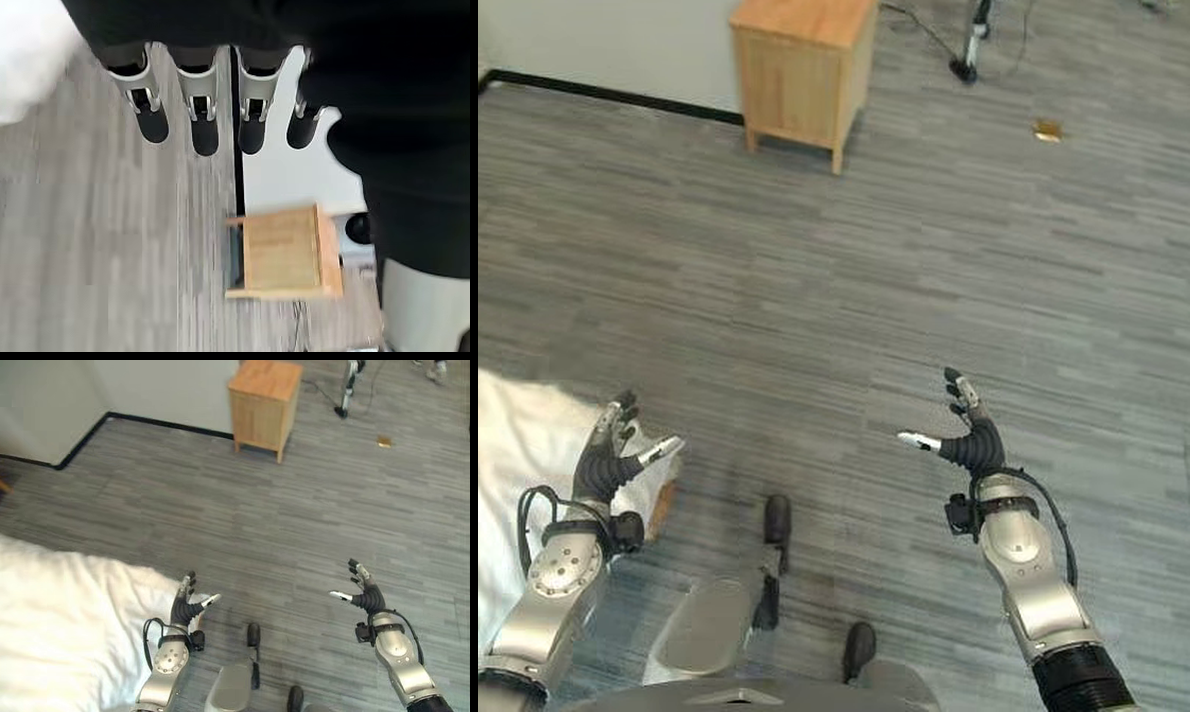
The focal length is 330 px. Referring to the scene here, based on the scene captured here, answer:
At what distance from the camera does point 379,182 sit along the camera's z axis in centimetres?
7.7

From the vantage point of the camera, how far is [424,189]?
0.07 meters

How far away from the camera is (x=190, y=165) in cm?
129.3

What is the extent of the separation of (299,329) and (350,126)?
2.02 meters

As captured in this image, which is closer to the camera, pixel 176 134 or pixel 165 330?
pixel 165 330

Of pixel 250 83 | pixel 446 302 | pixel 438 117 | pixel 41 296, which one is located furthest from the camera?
pixel 41 296

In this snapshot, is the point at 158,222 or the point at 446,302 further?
the point at 158,222

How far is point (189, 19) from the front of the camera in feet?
0.24

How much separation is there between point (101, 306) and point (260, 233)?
0.70 m

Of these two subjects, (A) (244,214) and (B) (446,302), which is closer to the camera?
(B) (446,302)

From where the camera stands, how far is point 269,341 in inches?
60.35

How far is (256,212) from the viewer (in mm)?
1530

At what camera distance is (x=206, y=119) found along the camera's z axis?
0.540ft

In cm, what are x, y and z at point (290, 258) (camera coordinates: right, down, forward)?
(21.5, 32.0, 125.2)

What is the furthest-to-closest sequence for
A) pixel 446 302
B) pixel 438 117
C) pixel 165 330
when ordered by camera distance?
pixel 165 330 → pixel 446 302 → pixel 438 117

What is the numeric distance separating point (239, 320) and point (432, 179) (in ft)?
4.66

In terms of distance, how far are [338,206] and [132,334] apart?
938 millimetres

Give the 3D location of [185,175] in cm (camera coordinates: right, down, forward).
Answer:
(-18.3, 0.1, 124.9)

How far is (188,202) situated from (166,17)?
1172mm

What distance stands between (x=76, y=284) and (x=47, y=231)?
0.457ft

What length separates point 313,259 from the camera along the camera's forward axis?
121.1cm

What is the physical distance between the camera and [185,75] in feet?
0.46

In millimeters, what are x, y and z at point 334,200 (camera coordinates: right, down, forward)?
(428, 107, 1400)
